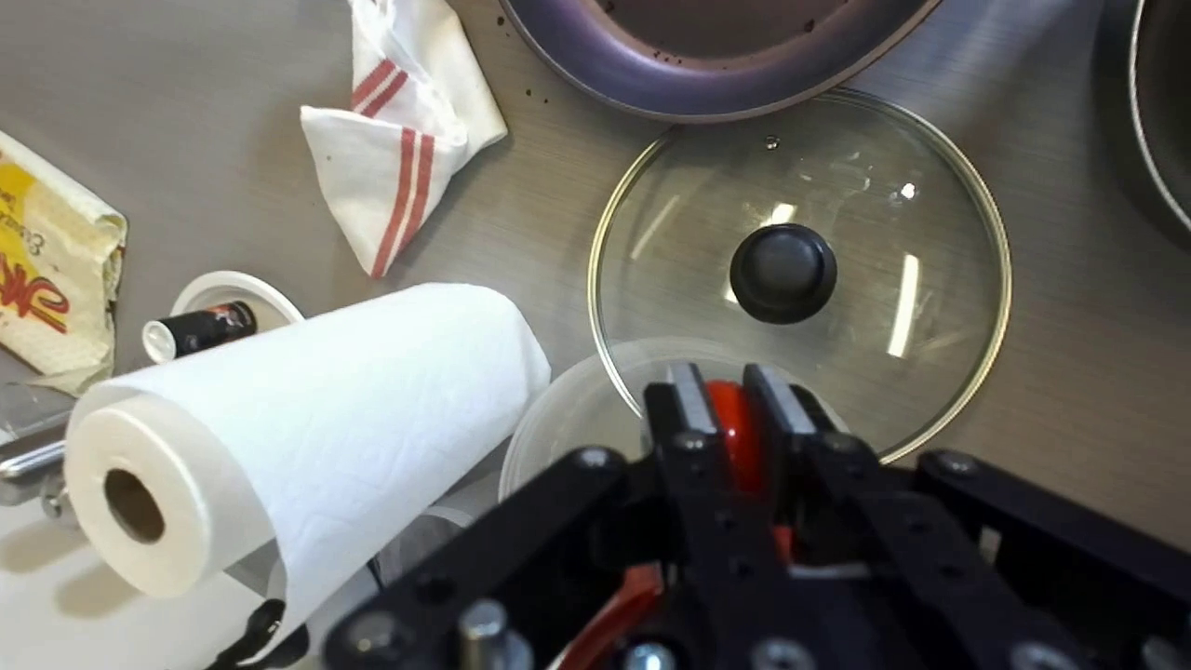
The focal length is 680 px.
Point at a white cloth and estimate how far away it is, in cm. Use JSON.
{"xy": [391, 145], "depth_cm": 50.3}
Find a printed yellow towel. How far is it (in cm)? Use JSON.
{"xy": [63, 234], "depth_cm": 77.5}
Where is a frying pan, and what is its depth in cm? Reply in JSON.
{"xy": [692, 61], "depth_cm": 45.7}
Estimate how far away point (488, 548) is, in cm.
9.7
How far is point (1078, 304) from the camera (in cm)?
40.4
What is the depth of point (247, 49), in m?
0.615
